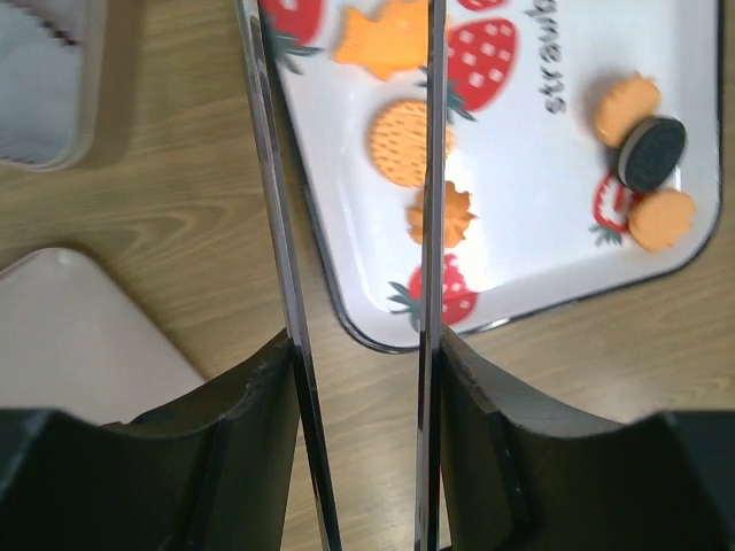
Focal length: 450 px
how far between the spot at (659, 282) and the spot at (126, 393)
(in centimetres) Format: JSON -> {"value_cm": 37.2}
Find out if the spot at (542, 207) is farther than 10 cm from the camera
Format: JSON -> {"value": true}
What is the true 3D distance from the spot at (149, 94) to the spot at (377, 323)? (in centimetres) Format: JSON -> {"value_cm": 18.2}
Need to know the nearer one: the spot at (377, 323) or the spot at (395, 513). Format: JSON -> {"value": "spot at (377, 323)"}
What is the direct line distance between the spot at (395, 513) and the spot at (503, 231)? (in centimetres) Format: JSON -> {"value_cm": 22.7}
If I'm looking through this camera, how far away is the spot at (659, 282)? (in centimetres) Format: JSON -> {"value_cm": 32.6}
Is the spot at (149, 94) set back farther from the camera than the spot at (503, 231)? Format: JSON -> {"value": false}
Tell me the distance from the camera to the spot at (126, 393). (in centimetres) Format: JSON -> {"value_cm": 27.6}
